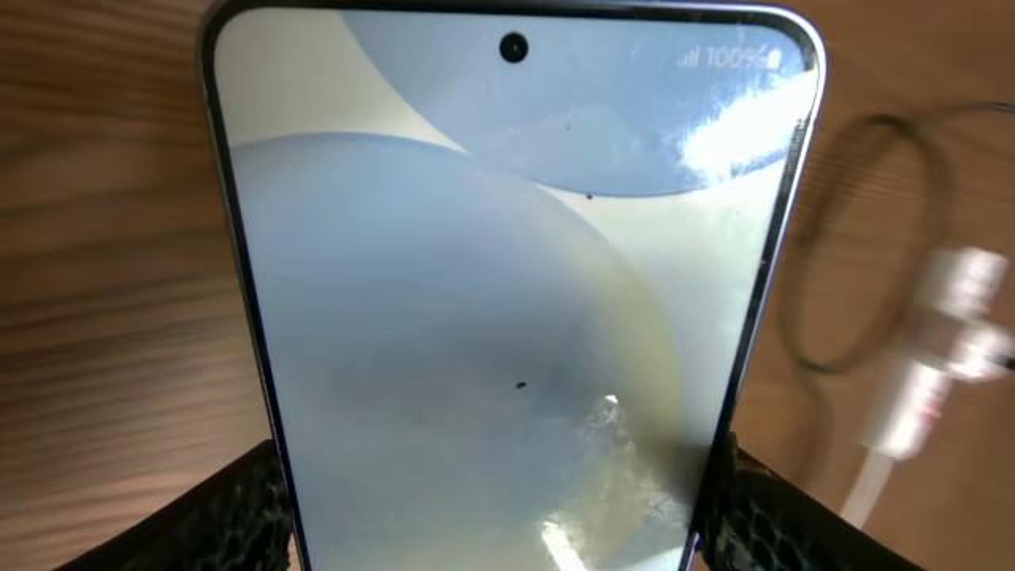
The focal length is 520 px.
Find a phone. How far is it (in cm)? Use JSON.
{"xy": [509, 165], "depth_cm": 6.7}
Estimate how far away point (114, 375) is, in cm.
16.9
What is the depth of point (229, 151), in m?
0.07
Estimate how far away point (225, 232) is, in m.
0.17
